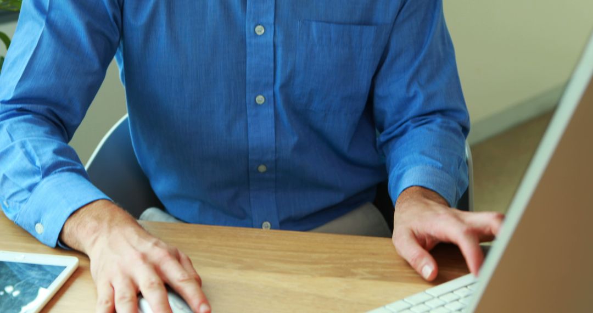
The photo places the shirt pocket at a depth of 146 cm.
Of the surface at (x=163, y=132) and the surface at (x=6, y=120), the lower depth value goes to the surface at (x=6, y=120).
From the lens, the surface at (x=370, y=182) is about 155 cm away.
